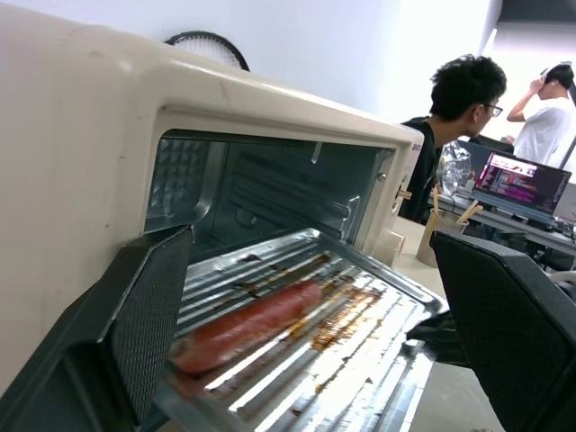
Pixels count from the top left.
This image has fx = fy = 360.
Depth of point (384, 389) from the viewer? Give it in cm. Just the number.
20.0
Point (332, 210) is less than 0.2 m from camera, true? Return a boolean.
False
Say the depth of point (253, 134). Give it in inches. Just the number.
5.4
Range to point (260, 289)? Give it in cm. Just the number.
24.6
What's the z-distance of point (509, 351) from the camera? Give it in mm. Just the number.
68
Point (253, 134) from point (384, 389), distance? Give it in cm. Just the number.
16.0
